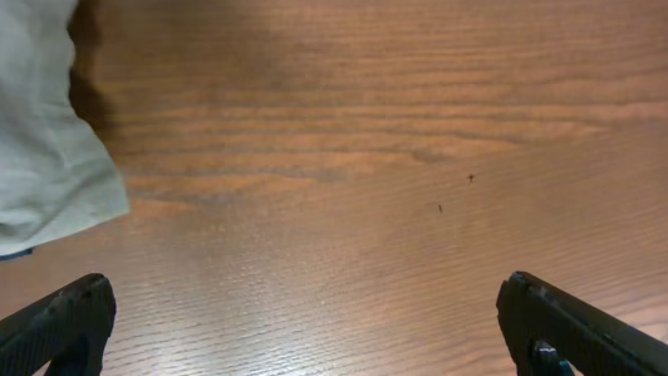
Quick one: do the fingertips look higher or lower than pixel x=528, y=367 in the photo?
In the photo, the fingertips appear higher than pixel x=528, y=367.
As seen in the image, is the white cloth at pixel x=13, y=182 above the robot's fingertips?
Yes.
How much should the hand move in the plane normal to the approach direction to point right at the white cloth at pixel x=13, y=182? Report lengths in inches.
You'd move 5.2 inches left and 0.8 inches down.
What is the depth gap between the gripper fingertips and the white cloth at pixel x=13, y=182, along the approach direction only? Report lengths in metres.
Still 0.085 metres.
